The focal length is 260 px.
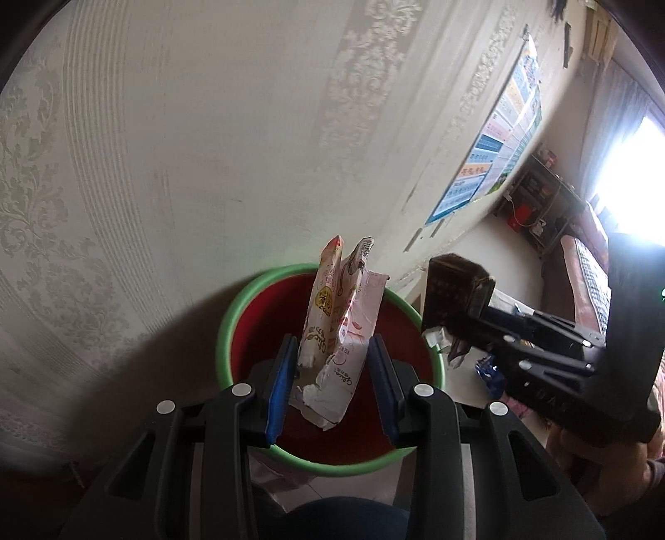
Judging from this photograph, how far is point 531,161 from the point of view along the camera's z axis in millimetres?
1621

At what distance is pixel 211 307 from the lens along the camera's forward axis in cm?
25.3

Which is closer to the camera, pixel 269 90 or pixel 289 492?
pixel 269 90

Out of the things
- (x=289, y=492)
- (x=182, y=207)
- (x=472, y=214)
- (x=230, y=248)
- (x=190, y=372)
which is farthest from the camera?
(x=472, y=214)

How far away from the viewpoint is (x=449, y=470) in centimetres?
4.2

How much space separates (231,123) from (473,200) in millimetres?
1015

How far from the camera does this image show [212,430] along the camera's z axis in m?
0.055

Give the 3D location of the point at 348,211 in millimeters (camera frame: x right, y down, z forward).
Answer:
(19, -86, 310)

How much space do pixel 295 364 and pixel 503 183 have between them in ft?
5.752

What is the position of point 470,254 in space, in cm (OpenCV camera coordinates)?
(82.9, -15.7, 137.9)

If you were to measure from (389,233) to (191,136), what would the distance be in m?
0.412

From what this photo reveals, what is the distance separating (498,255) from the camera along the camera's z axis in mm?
1507

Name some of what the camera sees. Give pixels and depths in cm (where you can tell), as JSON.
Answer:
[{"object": "red bin", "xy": [258, 332], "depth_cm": 32.0}, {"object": "shelf", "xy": [540, 200], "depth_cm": 173.2}, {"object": "patterned wall", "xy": [166, 146], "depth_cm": 10.7}, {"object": "bright window", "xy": [632, 175]}, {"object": "crumpled pink-and-white wrapper", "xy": [337, 332], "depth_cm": 10.9}]

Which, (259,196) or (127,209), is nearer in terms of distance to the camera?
(127,209)

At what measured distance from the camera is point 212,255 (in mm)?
202

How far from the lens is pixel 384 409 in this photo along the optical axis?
7.9 cm

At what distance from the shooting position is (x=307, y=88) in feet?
0.457
